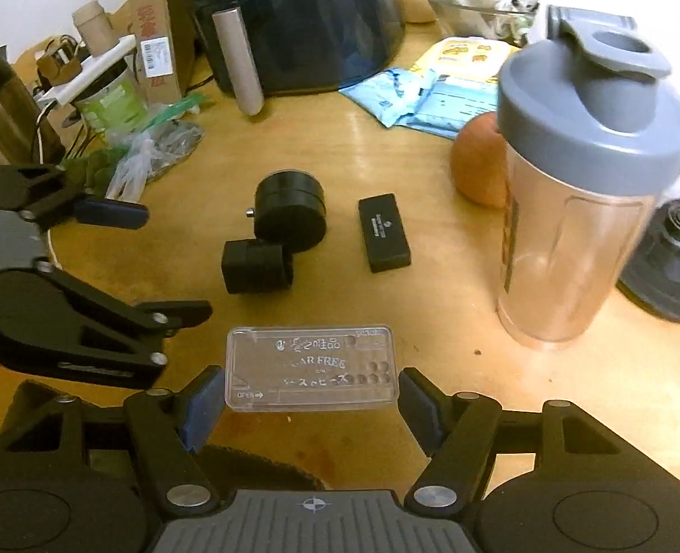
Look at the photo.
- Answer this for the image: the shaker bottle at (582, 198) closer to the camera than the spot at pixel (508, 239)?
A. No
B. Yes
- B
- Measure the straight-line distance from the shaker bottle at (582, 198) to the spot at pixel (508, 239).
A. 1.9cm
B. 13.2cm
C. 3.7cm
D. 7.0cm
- D
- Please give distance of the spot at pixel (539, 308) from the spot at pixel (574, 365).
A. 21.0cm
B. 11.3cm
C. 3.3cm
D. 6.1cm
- D
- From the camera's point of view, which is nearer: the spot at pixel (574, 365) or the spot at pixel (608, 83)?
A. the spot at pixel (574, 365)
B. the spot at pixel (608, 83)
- B
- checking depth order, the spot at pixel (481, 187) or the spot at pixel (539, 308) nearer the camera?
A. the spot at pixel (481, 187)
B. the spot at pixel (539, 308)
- B
